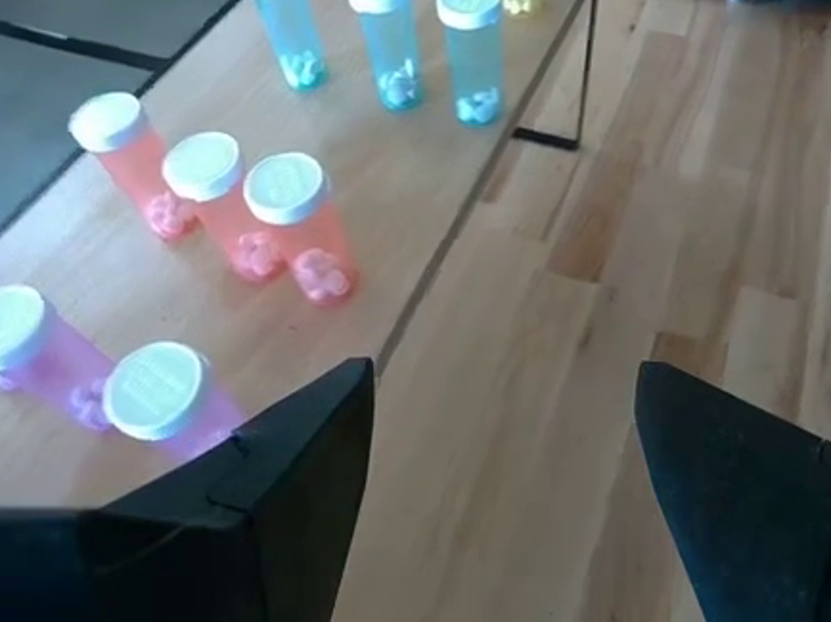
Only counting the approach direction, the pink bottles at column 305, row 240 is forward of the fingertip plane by 10.9cm.
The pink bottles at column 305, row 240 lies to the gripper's left.
